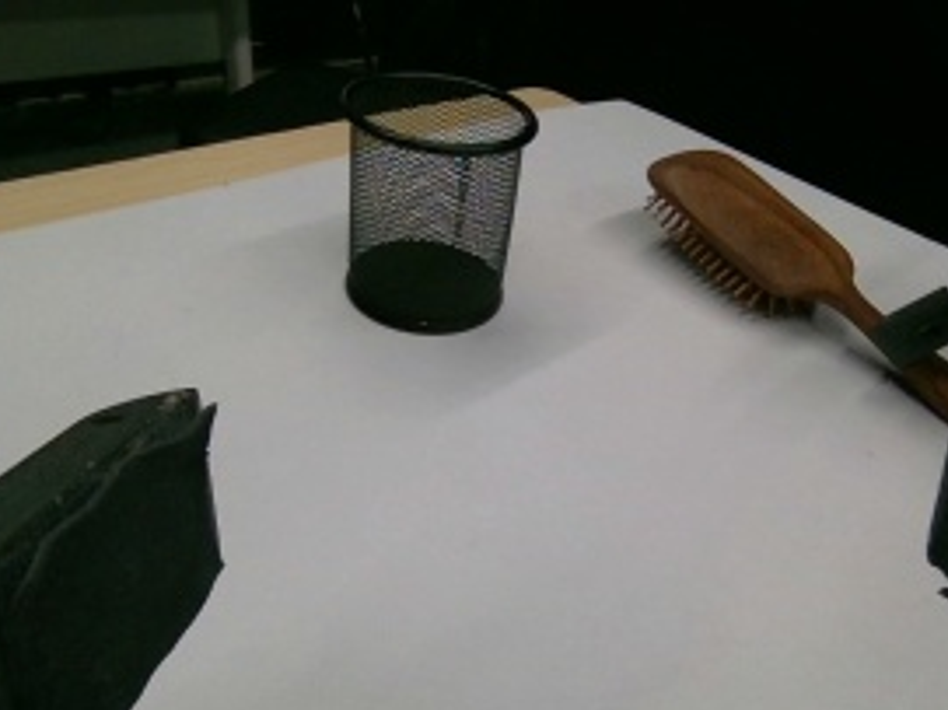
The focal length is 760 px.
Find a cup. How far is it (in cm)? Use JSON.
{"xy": [435, 299], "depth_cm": 36.8}
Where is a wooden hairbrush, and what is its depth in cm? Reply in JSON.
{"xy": [767, 257], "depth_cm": 42.1}
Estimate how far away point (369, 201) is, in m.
0.343
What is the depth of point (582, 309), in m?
0.420
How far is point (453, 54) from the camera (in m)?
1.244
